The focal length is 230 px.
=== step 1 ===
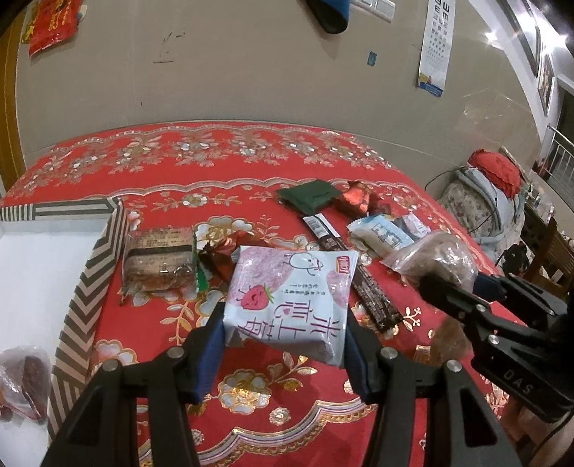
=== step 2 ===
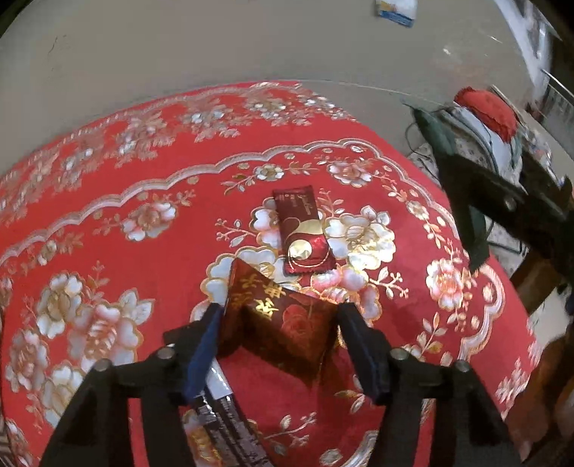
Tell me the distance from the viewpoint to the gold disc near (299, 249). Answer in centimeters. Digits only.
15.4
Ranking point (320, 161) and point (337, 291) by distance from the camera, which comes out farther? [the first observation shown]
point (320, 161)
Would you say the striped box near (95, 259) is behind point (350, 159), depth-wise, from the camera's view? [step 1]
no
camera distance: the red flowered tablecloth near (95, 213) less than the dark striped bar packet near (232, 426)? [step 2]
no
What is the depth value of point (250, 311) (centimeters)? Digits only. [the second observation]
10.7
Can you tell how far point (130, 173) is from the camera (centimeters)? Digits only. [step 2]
20.2
